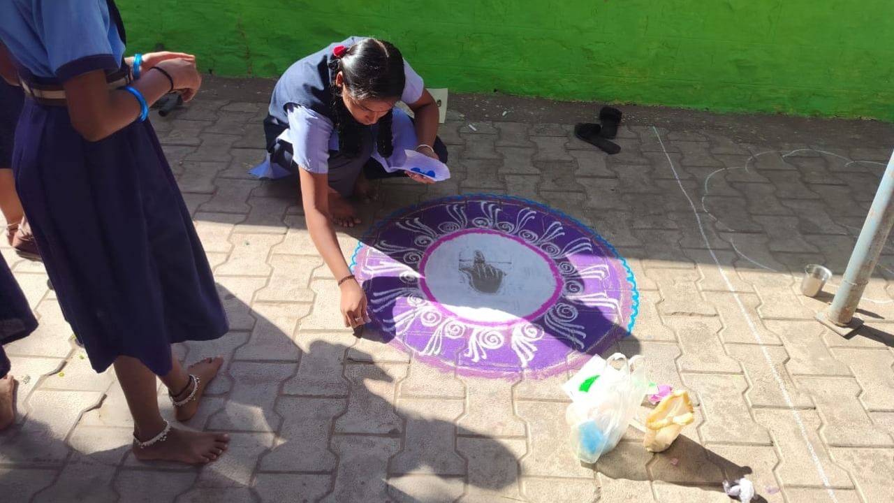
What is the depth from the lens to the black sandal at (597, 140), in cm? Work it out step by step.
Opposite edges: (574, 125), (620, 149)
Actual size parallel to the image plane ≈ 35.1 cm
Apparent size = sqrt((620 - 574)^2 + (149 - 125)^2) = 52 px
Focal length ≈ 660 px
Depth = focal length * actual size / apparent size = 660 * 35.1 / 52 = 445.5 cm
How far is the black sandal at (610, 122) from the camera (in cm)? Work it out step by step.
Opposite edges: (610, 105), (610, 139)
Actual size parallel to the image plane ≈ 23.4 cm
Apparent size = 139 - 105 = 34 px
Depth = focal length * actual size / apparent size = 660 * 23.4 / 34 = 454.2 cm
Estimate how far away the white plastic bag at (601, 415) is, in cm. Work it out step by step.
Opposite edges: (595, 355), (595, 463)
Actual size parallel to the image plane ≈ 37.3 cm
Apparent size = 463 - 355 = 108 px
Depth = focal length * actual size / apparent size = 660 * 37.3 / 108 = 227.9 cm
